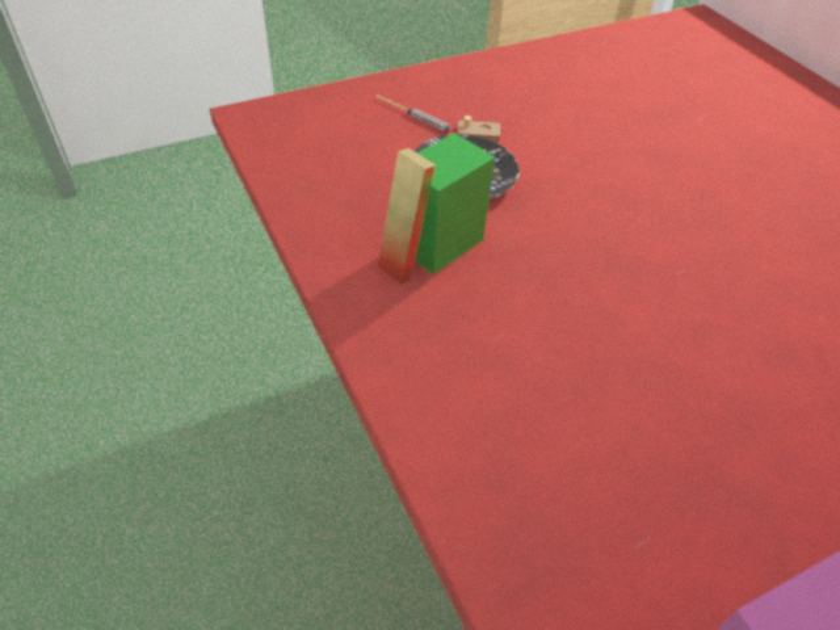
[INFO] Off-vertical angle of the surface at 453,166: 90°
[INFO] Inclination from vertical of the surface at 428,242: 0°
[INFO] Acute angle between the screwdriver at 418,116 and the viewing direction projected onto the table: 54°
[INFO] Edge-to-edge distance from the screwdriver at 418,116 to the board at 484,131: 1 cm
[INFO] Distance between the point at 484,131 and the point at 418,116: 11 cm
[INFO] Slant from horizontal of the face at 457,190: 90°
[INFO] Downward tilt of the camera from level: 48°
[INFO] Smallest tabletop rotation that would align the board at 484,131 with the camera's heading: 89°
